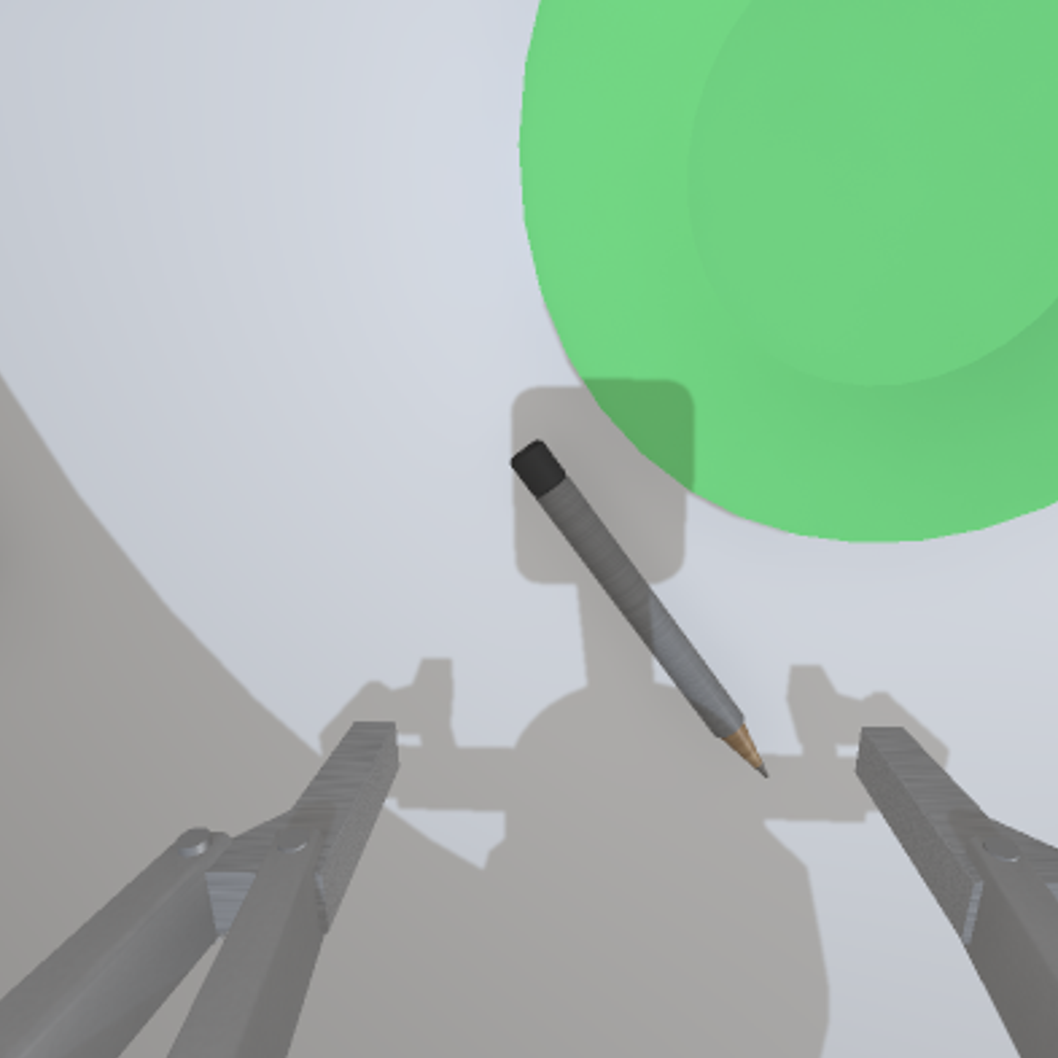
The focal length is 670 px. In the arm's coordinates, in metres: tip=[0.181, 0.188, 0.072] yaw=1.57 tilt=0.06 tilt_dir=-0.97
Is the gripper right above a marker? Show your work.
Marker: at (633, 596)
Spot straight below the gripper: (624, 608)
Gap right in the image ≈ 0.002 m
Gap up in the image ≈ 0.009 m
Image right, in the arm's axes = (cos(yaw), sin(yaw)) = (cos(1.57), sin(1.57)) = (0.001, 1.000)
Image up, in the arm's axes = (-sin(yaw), cos(yaw)) = (-1.000, 0.001)
Move = gap right × image right + gap up × image up = 0.002 × (0.001, 1.000) + 0.009 × (-1.000, 0.001) = (-0.009, 0.002) m
Goal = tip + move = (0.181, 0.188) + (-0.009, 0.002) = (0.172, 0.190) m
Length of the move = √((-0.009)² + 0.002²) = 0.009 m
Lined up (within 0.02 m)? 0.009 < 0.02, so yes
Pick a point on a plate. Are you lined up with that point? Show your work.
Plate: at (927, 135)
Spot straight below the gripper: (624, 608)
Gap right in the image ≈ 0.067 m
Gap up in the image ≈ 0.124 m
Image right, in the arm's axes = (cos(yaw), sin(yaw)) = (cos(1.57), sin(1.57)) = (0.001, 1.000)
Image up, in the arm's axes = (-sin(yaw), cos(yaw)) = (-1.000, 0.001)
Move = gap right × image right + gap up × image up = 0.067 × (0.001, 1.000) + 0.124 × (-1.000, 0.001) = (-0.124, 0.067) m
Goal = tip + move = (0.181, 0.188) + (-0.124, 0.067) = (0.057, 0.255) m
Length of the move = √((-0.124)² + 0.067²) = 0.141 m
Lined up (within 0.02 m)? 0.141 ≥ 0.02, so no
